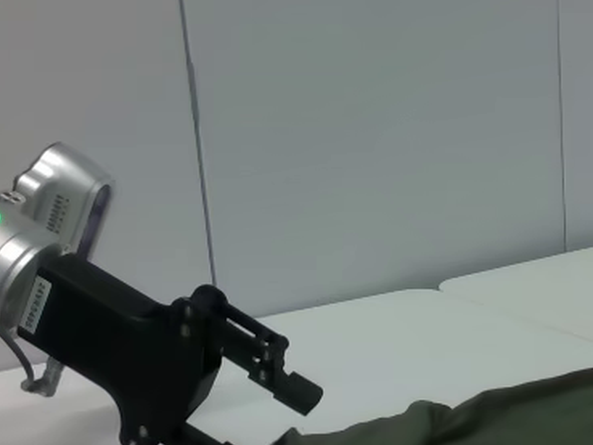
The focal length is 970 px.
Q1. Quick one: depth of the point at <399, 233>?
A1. 919 mm.

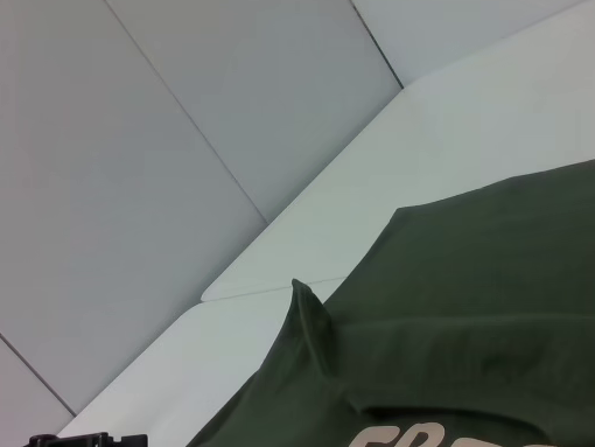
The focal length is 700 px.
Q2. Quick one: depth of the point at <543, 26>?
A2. 1033 mm.

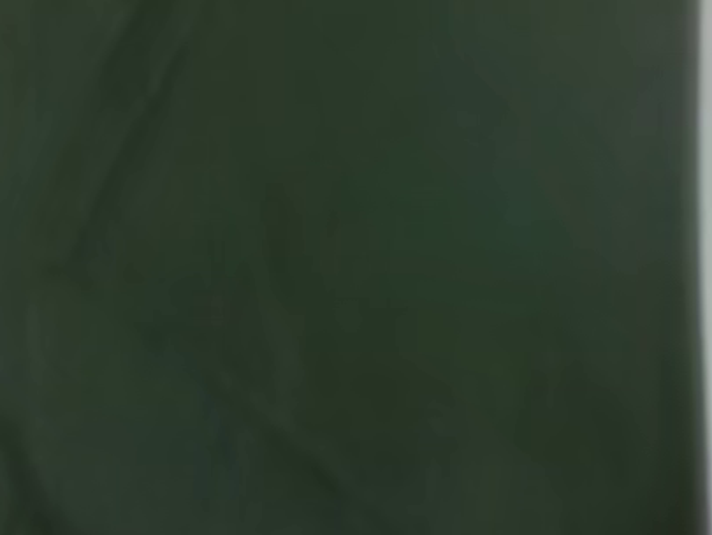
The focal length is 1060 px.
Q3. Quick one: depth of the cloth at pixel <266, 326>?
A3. 253 mm.

